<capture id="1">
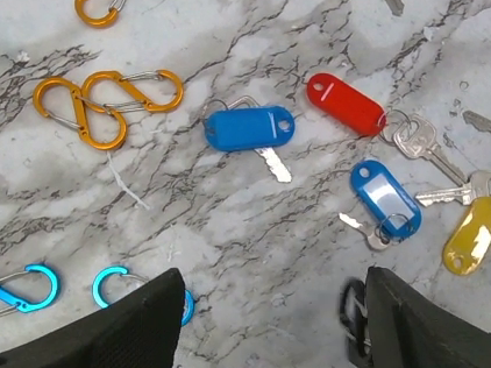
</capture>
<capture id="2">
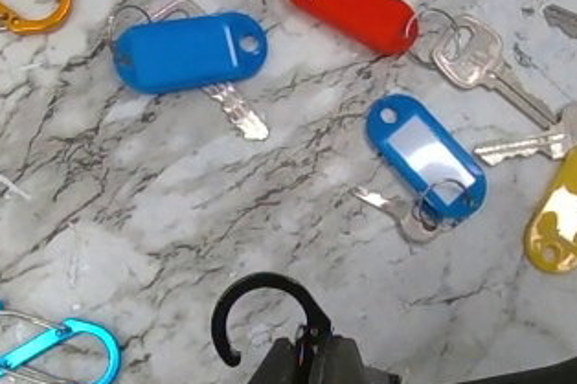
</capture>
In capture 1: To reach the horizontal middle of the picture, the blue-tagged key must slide left.
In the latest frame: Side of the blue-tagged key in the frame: left.
